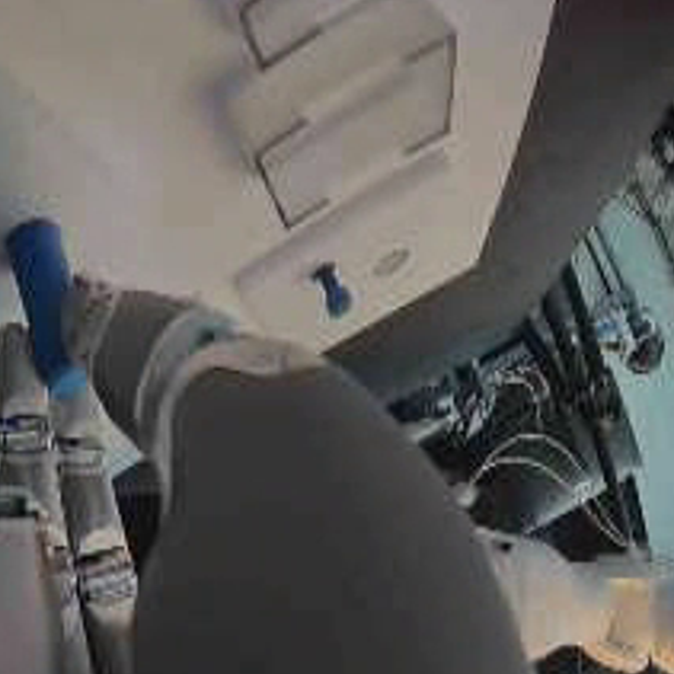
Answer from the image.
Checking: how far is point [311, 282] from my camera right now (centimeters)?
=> 23.3 centimeters.
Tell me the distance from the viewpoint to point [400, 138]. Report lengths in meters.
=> The camera is 0.153 meters from point [400, 138].
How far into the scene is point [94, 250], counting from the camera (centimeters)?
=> Depth: 13.5 centimeters.
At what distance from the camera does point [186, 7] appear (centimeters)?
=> Estimated at 9.6 centimeters.
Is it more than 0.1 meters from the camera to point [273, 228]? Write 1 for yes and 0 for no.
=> 1
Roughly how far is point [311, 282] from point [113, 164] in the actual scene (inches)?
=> Roughly 5.1 inches in a straight line.
